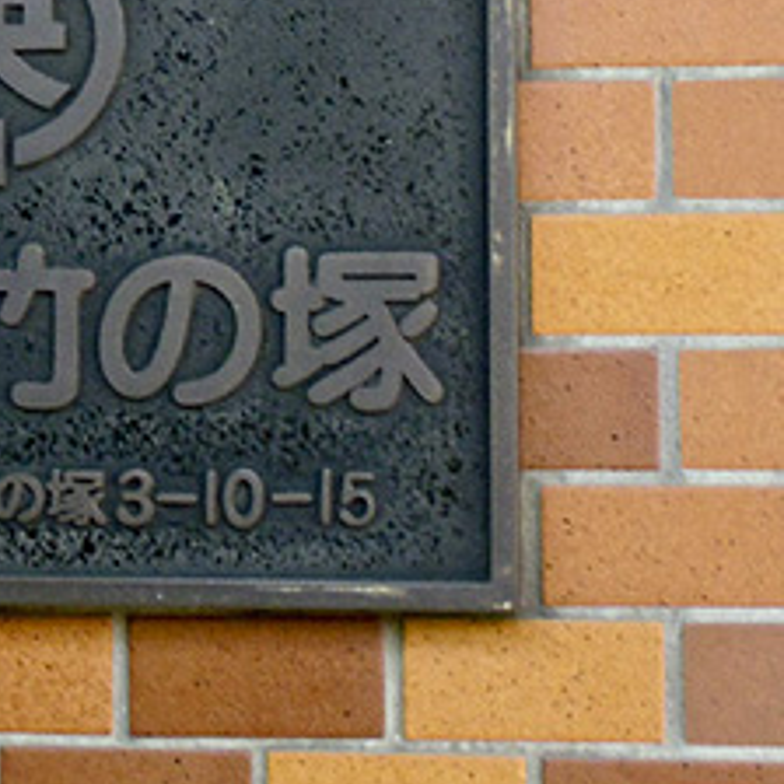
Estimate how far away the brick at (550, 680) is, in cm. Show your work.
Edges: (403, 680), (664, 680)
True size ≈ 9.9 cm
Apparent size = 664 - 403 = 261 px
Focal length ≈ 3300 px
Depth = focal length × true size / apparent size = 3300 × 9.9 / 261 = 125.2 cm
